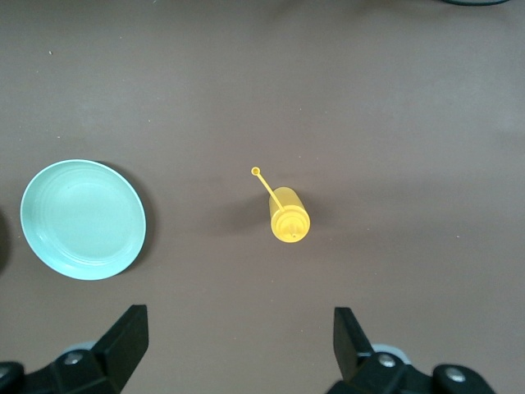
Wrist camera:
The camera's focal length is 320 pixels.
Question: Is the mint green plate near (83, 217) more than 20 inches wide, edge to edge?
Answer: no

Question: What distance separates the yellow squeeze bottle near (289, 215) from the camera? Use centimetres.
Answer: 37.6 centimetres

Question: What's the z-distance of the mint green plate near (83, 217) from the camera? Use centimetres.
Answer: 52.2 centimetres

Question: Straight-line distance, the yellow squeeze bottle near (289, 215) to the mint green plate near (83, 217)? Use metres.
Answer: 0.361 metres

